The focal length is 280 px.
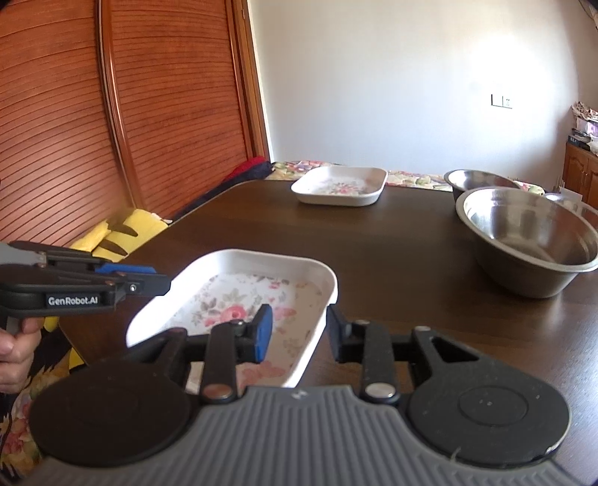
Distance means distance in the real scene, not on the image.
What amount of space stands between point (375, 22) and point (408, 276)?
2082 mm

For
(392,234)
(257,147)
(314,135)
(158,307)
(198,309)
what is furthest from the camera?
(314,135)

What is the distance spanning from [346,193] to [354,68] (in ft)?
5.947

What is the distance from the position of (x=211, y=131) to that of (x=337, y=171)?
0.824 m

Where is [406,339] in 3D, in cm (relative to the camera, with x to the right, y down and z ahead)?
(3.5, 3.1, 8.4)

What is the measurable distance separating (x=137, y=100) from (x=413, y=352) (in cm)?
103.4

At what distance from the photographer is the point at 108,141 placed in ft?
2.294

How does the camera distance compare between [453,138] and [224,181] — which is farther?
[453,138]

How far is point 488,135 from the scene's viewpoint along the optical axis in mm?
1540

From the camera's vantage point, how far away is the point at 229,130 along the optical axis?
119.0cm

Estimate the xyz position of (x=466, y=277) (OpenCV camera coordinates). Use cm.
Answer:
(15.7, 3.0, 23.1)

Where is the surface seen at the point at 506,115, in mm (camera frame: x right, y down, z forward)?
(1441, -929, 1396)

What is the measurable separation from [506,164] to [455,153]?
0.422 metres

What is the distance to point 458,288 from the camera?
222mm

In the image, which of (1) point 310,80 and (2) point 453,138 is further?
(1) point 310,80

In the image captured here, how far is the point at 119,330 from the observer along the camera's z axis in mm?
223

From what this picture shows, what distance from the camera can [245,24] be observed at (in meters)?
1.724

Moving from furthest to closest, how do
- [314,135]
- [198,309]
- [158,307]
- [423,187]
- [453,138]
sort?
1. [314,135]
2. [453,138]
3. [423,187]
4. [198,309]
5. [158,307]

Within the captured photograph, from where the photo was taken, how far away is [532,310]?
0.176 meters

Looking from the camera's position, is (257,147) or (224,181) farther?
(257,147)

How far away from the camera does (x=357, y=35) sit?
5.144ft

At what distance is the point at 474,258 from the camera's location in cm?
25.4

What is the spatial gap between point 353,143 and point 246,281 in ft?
6.699
